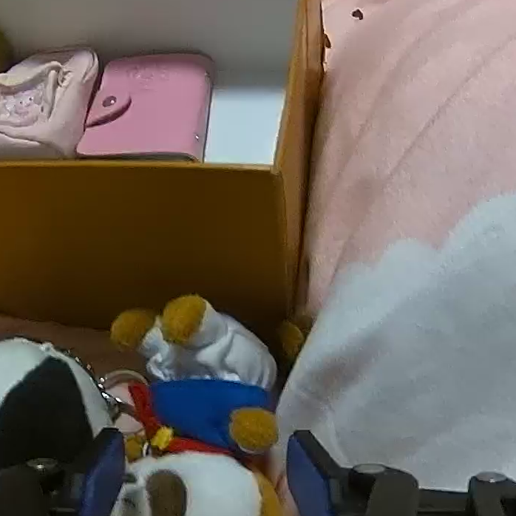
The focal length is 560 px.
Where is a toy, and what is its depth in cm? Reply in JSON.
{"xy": [214, 374], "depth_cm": 19.0}
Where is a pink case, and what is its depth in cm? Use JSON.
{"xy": [148, 110], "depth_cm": 33.3}
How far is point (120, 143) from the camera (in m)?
0.32
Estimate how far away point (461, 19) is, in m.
0.22
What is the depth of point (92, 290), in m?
0.24
